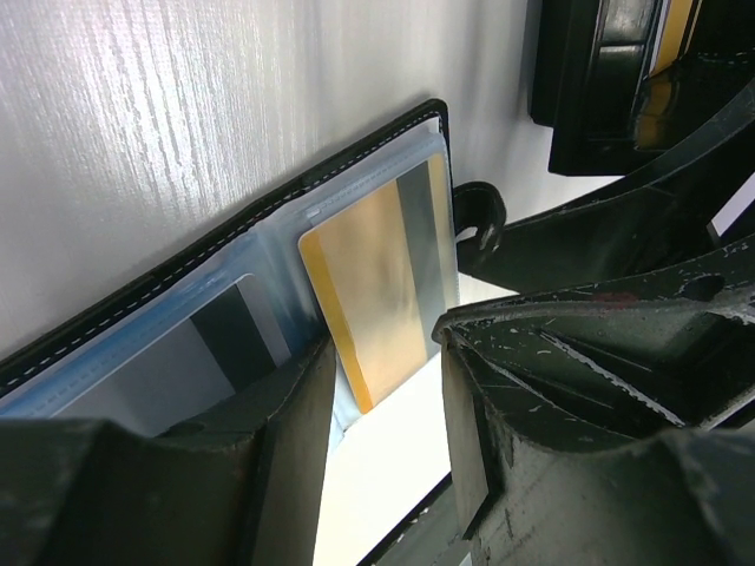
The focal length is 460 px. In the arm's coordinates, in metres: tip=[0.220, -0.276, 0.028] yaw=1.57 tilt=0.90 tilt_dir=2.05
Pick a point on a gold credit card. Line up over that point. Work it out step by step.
Gold credit card: at (381, 258)
Where the gripper would land: (369, 334)
Offset right in the image ≈ 0.005 m
Offset up in the image ≈ 0.026 m
Image right, in the arm's axes = (cos(yaw), sin(yaw)) = (cos(1.57), sin(1.57)) = (0.001, 1.000)
Image up, in the arm's axes = (-sin(yaw), cos(yaw)) = (-1.000, 0.001)
Move = offset right × image right + offset up × image up = 0.005 × (0.001, 1.000) + 0.026 × (-1.000, 0.001) = (-0.026, 0.005) m
New position = tip + move = (0.220, -0.276) + (-0.026, 0.005) = (0.194, -0.271) m
Length of the move = √((-0.026)² + 0.005²) = 0.026 m
Lined up before moving (within 0.02 m)? 0.026 ≥ 0.02, so no
